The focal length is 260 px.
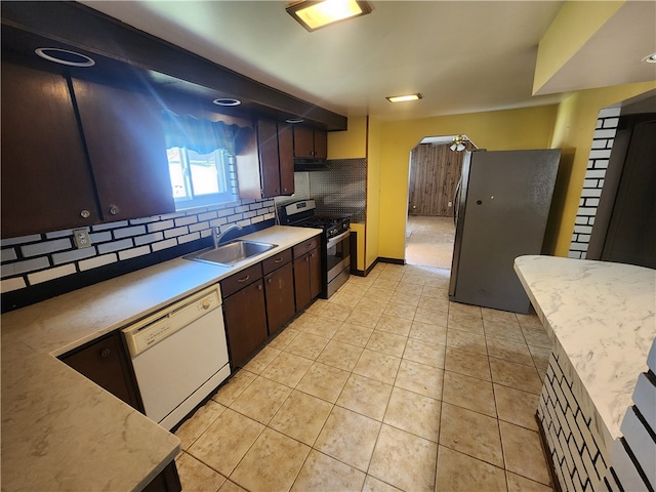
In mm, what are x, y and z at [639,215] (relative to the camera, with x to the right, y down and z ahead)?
(2495, -243, 2096)

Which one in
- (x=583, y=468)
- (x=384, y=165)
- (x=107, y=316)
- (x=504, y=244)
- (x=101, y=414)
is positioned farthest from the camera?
(x=384, y=165)

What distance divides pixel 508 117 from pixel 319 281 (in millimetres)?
3021

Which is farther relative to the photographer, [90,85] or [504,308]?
[504,308]

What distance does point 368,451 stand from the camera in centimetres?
148

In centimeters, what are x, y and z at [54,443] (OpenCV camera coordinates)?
(-67, 49, 64)

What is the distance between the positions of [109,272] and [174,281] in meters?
0.41

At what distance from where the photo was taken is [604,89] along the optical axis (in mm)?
1878

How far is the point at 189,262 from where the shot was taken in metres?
1.96

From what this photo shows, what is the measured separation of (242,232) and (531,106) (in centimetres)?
355

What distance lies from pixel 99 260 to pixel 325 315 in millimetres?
1986

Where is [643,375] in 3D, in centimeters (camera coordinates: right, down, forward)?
(55, 22, 45)

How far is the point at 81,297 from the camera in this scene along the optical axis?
1429mm

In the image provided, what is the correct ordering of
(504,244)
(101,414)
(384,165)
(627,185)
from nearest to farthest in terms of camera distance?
1. (101,414)
2. (627,185)
3. (504,244)
4. (384,165)

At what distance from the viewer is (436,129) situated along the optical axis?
11.6ft

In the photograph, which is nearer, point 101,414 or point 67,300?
point 101,414

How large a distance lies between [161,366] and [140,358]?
154 millimetres

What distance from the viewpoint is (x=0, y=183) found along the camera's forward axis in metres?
1.04

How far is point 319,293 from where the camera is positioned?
3195mm

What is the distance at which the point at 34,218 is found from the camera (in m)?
1.13

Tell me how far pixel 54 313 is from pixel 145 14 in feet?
4.77

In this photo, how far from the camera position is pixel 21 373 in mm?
897
